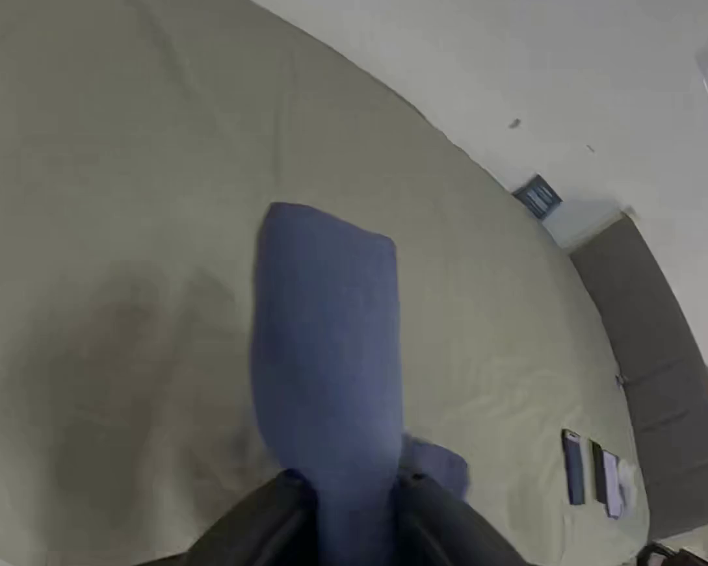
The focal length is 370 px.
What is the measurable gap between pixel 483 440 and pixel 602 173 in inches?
48.20

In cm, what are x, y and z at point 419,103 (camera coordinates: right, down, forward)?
(20.2, -56.3, 105.8)

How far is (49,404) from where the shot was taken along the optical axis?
18.0cm

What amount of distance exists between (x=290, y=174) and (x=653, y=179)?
145.8 centimetres

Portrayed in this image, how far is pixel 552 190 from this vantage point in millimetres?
1238

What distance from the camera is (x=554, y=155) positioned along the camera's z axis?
113.5cm

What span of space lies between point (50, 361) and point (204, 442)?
0.415 feet

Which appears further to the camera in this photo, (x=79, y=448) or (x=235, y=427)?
(x=235, y=427)

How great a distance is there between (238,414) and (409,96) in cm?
106.4

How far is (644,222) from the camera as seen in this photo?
4.167ft

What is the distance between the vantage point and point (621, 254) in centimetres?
111.5

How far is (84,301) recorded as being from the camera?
0.23 meters

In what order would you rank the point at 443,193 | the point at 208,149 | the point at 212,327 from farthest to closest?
the point at 443,193, the point at 208,149, the point at 212,327

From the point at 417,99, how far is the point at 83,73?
94.6 centimetres

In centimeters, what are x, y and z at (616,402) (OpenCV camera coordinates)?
(72.8, 32.3, 81.5)

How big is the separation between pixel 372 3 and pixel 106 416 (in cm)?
109.9

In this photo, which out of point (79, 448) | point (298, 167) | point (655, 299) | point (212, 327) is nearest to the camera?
point (79, 448)

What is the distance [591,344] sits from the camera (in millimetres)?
909

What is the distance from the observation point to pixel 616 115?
978 millimetres

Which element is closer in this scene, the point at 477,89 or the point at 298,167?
the point at 298,167

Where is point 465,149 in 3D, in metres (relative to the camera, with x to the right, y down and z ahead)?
(0.376, -0.455, 1.165)

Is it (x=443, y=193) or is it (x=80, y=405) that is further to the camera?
(x=443, y=193)

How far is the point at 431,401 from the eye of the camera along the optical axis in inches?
16.00
